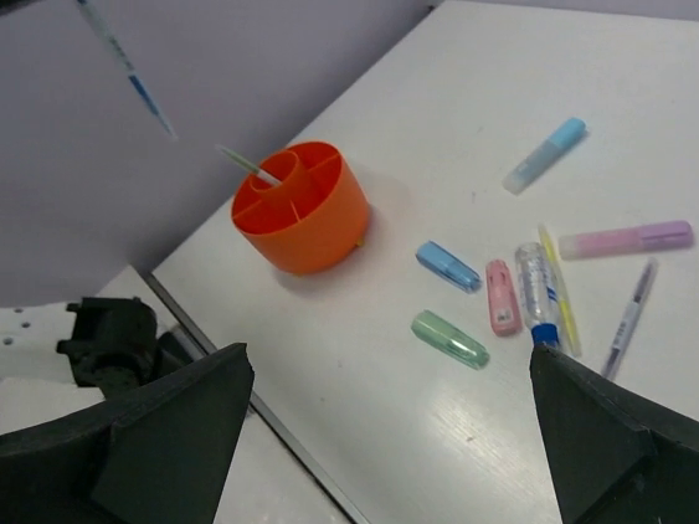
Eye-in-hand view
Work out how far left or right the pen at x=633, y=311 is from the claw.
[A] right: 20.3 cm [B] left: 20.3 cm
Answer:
A
